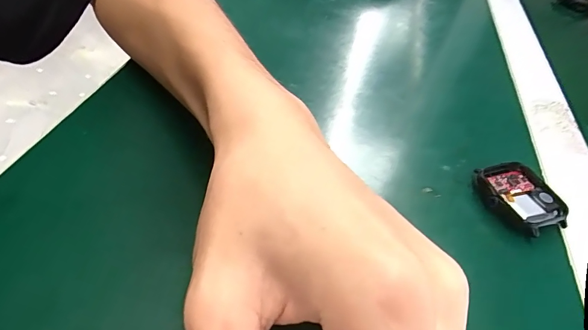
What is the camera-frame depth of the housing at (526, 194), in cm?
21.5
